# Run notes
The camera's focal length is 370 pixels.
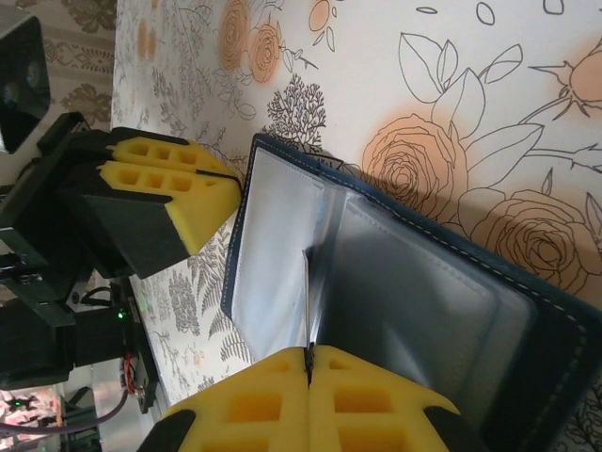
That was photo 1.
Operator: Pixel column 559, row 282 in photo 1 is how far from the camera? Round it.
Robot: 8 centimeters
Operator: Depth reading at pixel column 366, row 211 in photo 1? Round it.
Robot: 12 centimeters
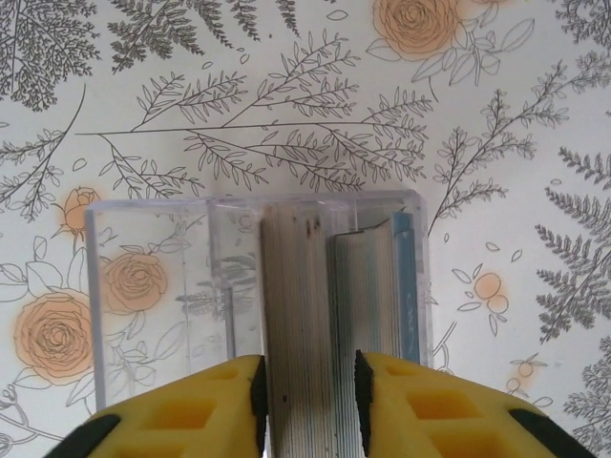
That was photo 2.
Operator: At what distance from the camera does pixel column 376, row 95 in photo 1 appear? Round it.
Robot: 12 centimeters
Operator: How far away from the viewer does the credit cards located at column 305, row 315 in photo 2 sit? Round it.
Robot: 10 centimeters
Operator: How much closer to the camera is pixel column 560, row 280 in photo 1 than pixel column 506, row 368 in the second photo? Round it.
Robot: 9 centimeters
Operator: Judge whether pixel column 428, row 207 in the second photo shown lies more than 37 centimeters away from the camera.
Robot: no
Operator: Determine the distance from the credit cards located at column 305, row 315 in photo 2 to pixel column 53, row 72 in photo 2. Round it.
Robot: 16 centimeters
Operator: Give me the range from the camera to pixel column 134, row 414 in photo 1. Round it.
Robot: 47 centimeters
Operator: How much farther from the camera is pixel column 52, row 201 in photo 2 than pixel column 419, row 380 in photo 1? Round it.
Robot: 6 centimeters
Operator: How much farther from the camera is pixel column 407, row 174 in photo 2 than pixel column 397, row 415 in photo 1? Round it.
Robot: 11 centimeters
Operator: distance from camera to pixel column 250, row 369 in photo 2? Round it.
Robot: 8 centimeters
